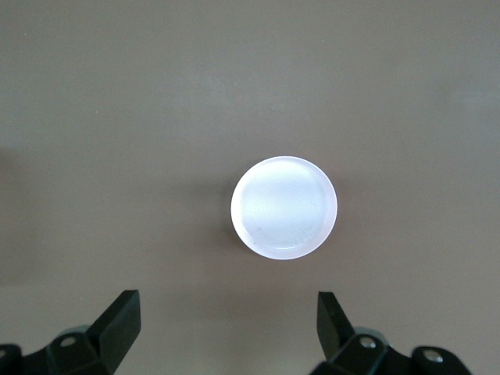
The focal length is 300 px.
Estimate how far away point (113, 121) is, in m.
0.52
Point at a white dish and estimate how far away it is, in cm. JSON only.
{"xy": [283, 202], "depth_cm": 54.1}
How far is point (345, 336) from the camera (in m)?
0.11
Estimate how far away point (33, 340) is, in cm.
58.5
